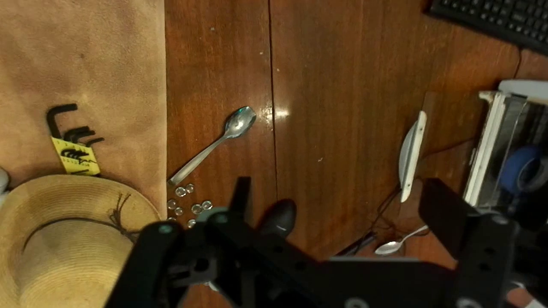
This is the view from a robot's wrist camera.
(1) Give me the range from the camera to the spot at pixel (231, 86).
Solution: Roughly 536 millimeters.
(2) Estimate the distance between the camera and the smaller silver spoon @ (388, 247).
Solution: The camera is 720 millimeters from the smaller silver spoon @ (388, 247).
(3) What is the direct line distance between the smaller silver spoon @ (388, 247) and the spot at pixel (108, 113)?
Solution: Roughly 635 millimeters in a straight line.
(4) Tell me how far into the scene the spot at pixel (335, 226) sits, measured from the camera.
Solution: It's 680 millimeters away.
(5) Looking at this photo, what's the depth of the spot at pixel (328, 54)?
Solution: I'd say 550 millimeters.
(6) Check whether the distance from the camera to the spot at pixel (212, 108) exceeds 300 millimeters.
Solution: Yep.
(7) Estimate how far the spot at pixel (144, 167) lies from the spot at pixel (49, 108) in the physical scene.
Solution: Roughly 168 millimeters in a straight line.
